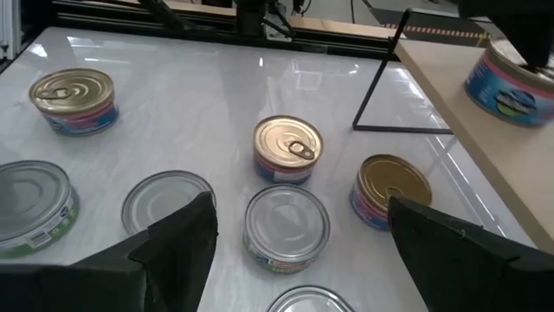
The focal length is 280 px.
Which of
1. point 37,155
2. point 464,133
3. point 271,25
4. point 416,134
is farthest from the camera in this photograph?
point 271,25

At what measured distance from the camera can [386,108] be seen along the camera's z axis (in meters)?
0.500

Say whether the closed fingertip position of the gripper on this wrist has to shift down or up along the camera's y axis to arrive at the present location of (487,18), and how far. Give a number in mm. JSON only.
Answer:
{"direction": "up", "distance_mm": 118}

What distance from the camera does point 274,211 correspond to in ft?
0.939

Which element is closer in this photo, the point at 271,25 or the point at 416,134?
the point at 416,134

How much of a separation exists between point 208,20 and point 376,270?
21.81 inches

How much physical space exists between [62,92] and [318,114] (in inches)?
13.73

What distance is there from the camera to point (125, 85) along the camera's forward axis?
1.417ft

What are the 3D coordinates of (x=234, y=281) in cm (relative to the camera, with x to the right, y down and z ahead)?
(-4.5, 11.7, 26.7)

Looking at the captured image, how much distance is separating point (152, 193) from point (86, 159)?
122 millimetres

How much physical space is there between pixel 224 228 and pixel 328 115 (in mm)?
254

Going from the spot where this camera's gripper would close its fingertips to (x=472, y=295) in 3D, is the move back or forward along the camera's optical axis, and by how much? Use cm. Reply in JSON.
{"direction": "back", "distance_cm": 4.3}

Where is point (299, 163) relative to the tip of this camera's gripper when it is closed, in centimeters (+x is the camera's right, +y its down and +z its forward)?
(0.9, -1.2, 21.0)

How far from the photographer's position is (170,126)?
0.388 m

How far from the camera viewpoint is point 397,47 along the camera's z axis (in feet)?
1.081

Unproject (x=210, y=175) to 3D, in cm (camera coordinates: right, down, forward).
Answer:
(-8.7, 2.2, 34.4)

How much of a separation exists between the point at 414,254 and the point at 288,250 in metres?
0.185

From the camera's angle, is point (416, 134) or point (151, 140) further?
point (416, 134)

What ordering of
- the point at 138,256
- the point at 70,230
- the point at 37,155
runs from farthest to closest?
the point at 37,155
the point at 70,230
the point at 138,256

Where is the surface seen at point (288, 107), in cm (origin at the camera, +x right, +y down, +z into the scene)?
(1.2, -8.1, 45.6)

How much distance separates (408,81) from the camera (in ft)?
1.905

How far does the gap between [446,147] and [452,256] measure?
44.4 centimetres

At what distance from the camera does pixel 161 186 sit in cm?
28.3

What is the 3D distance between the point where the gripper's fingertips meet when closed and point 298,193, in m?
0.195

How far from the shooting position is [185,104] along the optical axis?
42.4cm

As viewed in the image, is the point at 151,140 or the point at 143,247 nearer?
the point at 143,247

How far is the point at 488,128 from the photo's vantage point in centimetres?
23.7
